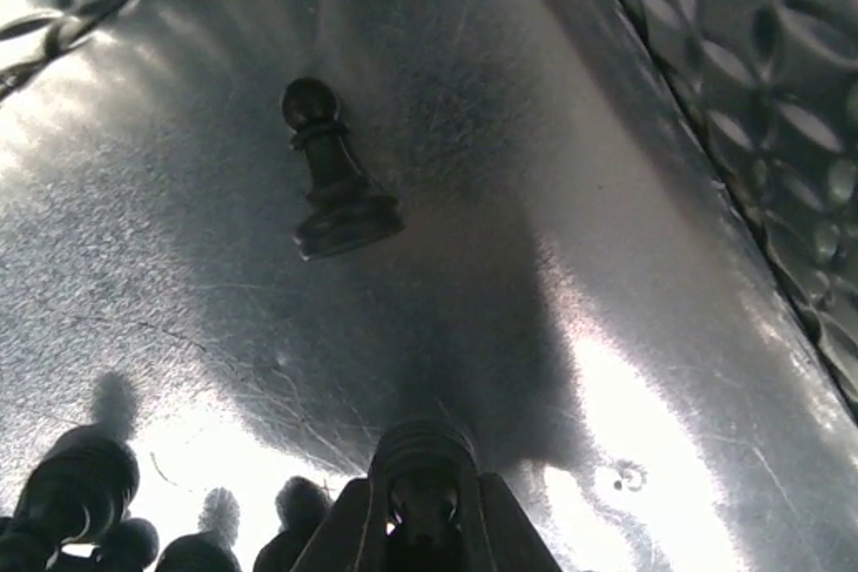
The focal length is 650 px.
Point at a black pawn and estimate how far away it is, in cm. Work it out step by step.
Position in the image: (356, 215)
Edges: (318, 80), (352, 248)
Apparent span = √((352 − 318)² + (248 − 80)²) = 171 px
Actual span ≈ 2.4 cm
Depth = focal length × actual span ÷ apparent span = 650 × 2.4 ÷ 171 = 9.1 cm
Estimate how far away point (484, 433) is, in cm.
10.5
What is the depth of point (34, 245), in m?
0.101
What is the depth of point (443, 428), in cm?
10.3
